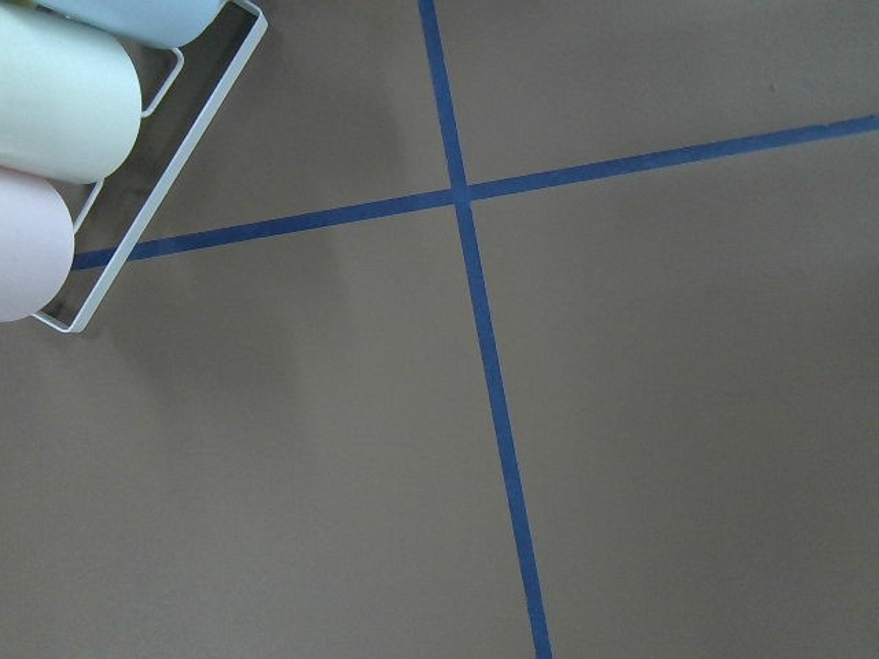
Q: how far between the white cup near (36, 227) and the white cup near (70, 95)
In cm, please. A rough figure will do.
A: 6
